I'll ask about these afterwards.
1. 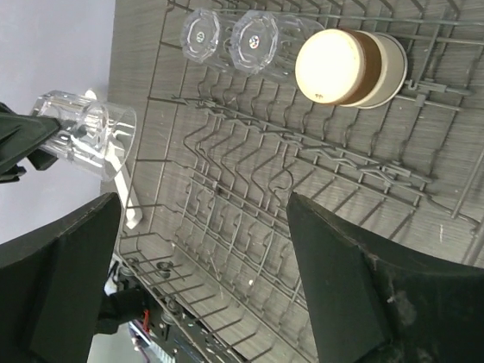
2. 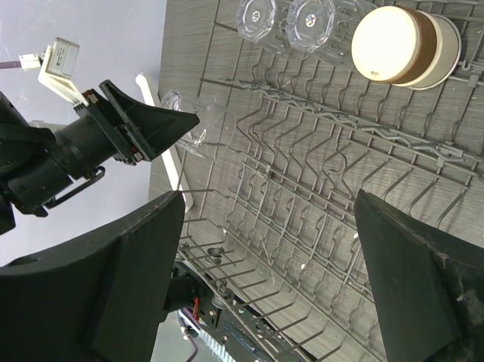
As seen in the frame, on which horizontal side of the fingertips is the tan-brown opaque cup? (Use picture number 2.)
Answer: right
